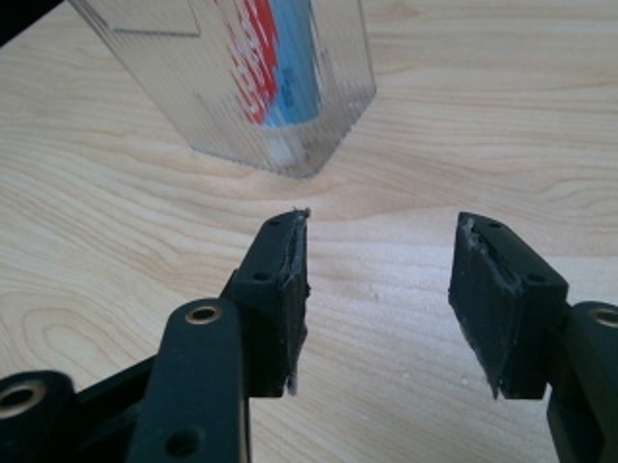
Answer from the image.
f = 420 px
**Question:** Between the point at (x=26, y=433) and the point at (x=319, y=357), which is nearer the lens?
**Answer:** point at (x=26, y=433)

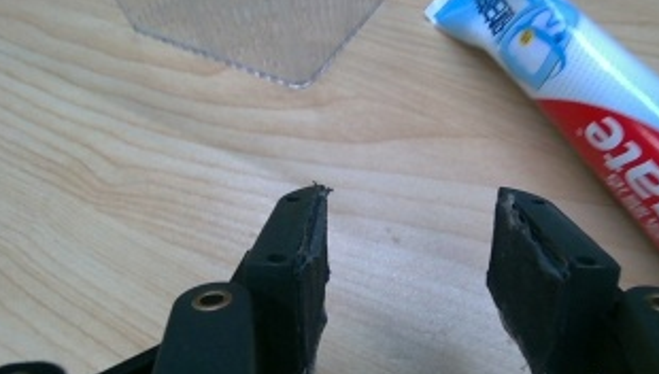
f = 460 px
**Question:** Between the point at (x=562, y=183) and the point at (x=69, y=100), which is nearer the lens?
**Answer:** point at (x=562, y=183)

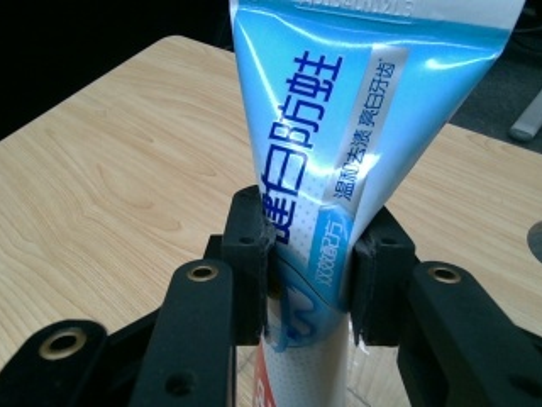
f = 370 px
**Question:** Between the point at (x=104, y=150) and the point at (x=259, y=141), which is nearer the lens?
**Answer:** point at (x=259, y=141)

